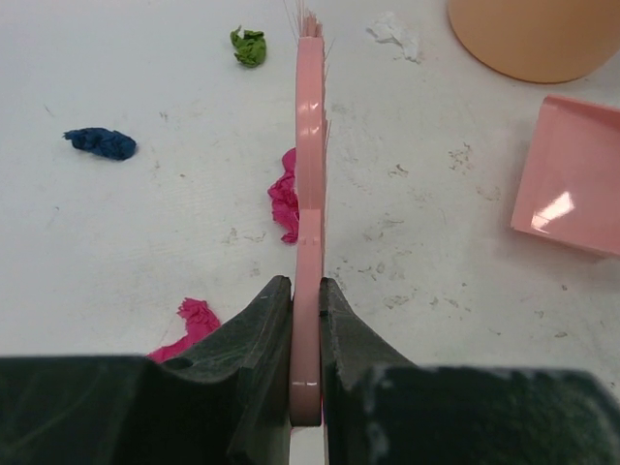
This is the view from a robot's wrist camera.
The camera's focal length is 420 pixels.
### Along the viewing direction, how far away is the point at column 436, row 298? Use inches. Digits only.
14.4

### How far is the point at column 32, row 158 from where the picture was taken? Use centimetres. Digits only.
40.8

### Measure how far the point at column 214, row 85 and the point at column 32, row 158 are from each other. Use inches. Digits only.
7.6

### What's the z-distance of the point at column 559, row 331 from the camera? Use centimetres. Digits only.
35.7

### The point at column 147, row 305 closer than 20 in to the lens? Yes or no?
Yes

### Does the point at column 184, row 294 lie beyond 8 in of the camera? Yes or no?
Yes

